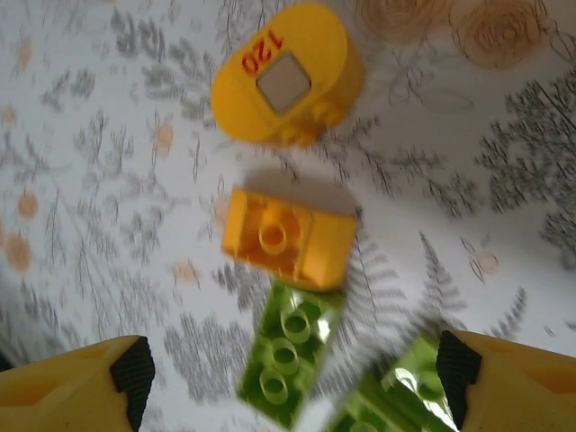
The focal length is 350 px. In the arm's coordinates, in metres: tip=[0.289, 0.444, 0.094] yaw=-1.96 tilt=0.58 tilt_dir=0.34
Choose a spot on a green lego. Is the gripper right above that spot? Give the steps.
Green lego: pixel (396, 394)
Spot straight below the gripper: (358, 289)
Error right in the image ≈ 0.018 m
Error up in the image ≈ -0.042 m
Image right, in the arm's axes = (cos(yaw), sin(yaw)) = (cos(-1.96), sin(-1.96)) = (-0.379, -0.925)
Image up, in the arm's axes = (-sin(yaw), cos(yaw)) = (0.925, -0.379)
Move = error right * image right + error up * image up = 0.018 * (-0.379, -0.925) + (-0.042) * (0.925, -0.379) = (-0.046, -0.001) m
Target = tip + move = (0.289, 0.444) + (-0.046, -0.001) = (0.243, 0.443) m
Length of the move = sqrt((-0.046)^2 + (-0.001)^2) = 0.046 m
Lined up (within 0.02 m)? 0.046 >= 0.02, so no
